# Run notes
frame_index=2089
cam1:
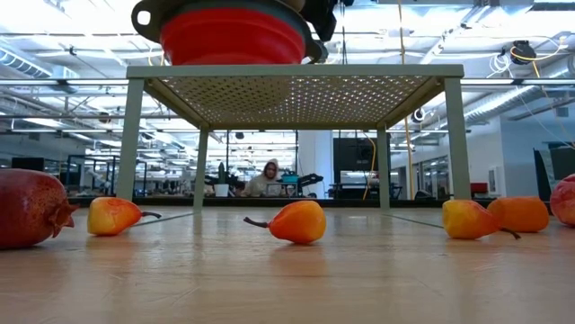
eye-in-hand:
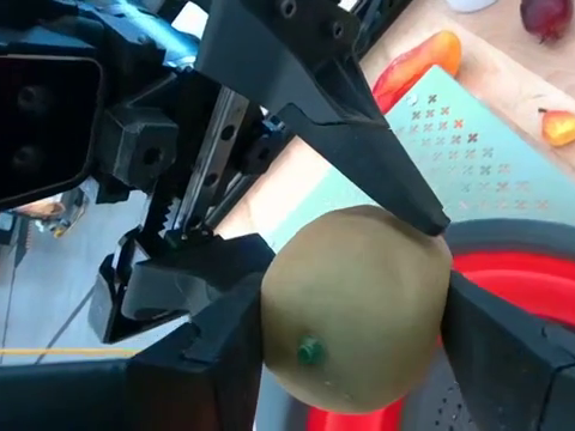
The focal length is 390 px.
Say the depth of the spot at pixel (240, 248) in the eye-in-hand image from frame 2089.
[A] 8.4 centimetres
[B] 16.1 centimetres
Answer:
[B]
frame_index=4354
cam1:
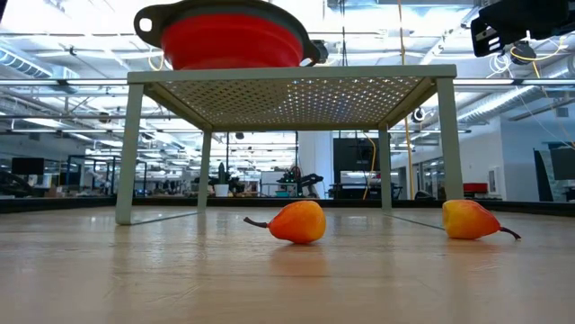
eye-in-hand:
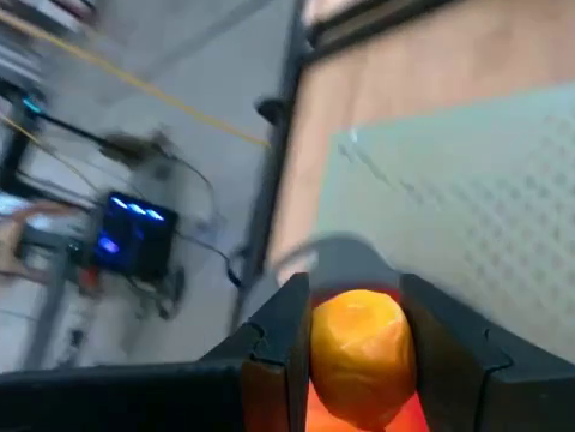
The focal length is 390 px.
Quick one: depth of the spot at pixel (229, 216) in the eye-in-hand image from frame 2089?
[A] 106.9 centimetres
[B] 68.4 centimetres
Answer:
[B]
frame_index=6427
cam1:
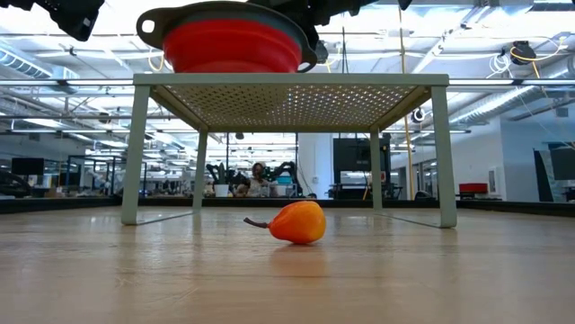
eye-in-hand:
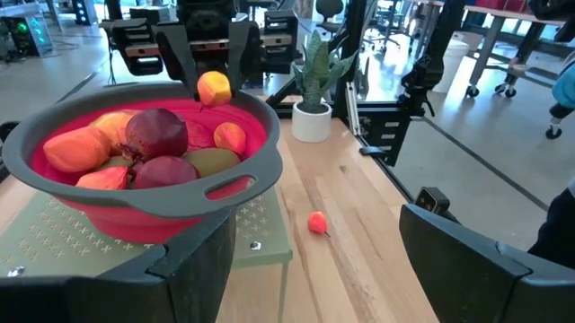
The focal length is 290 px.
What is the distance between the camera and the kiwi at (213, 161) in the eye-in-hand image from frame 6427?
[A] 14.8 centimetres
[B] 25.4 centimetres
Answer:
[B]
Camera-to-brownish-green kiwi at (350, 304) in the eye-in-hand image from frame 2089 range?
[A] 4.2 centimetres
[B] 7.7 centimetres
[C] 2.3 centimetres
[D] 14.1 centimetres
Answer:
[B]
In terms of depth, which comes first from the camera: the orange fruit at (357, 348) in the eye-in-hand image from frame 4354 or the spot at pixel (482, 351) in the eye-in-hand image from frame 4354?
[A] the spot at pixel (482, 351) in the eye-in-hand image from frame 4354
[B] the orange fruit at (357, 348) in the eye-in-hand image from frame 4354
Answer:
[A]
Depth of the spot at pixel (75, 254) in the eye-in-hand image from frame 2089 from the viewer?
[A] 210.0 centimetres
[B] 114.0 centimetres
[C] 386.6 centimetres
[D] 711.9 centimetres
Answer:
[C]
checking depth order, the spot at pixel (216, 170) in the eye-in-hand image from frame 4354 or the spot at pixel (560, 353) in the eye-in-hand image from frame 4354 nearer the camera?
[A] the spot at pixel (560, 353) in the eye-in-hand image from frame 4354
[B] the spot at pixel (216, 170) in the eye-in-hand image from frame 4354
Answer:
[A]
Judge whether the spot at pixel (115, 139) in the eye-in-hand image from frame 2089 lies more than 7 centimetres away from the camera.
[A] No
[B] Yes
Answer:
[B]
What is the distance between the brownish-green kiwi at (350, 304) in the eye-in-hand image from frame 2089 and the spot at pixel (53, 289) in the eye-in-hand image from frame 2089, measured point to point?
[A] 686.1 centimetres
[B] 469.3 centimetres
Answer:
[B]
